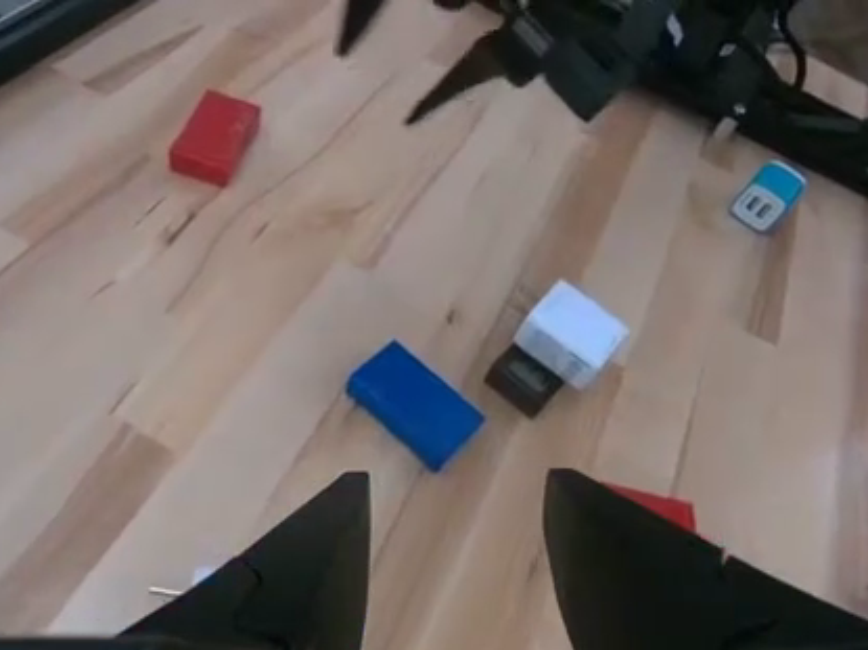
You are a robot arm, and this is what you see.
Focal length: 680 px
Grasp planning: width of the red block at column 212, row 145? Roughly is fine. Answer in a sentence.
The red block at column 212, row 145 has a width of 0.04 metres.
